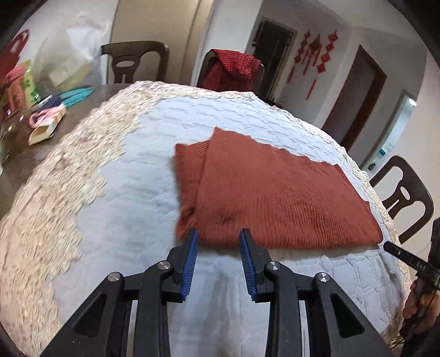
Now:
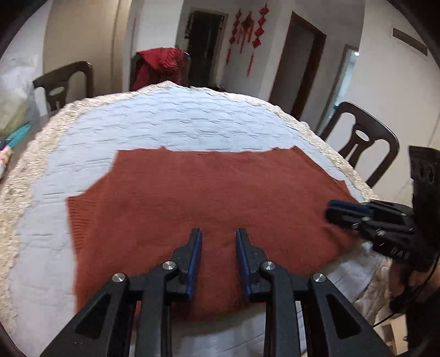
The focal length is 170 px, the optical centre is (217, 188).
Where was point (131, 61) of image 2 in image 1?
[203, 56]
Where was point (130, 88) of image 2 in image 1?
[198, 83]
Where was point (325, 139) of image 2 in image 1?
[372, 187]
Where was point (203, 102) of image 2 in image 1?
[286, 127]
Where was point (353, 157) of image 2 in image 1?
[392, 211]
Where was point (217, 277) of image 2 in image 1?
hidden
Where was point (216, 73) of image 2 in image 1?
[276, 88]
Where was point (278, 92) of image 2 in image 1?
[332, 123]
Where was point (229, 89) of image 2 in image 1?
[286, 107]
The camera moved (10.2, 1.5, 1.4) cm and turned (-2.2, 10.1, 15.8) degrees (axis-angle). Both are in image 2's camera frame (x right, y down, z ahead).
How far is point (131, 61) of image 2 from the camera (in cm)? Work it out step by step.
In image 1: (203, 56)
Lens distortion: too large to triangulate
Estimated depth: about 75.9 cm
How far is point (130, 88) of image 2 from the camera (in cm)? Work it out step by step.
In image 1: (198, 83)
Lens distortion: too large to triangulate
Estimated depth: about 86.5 cm
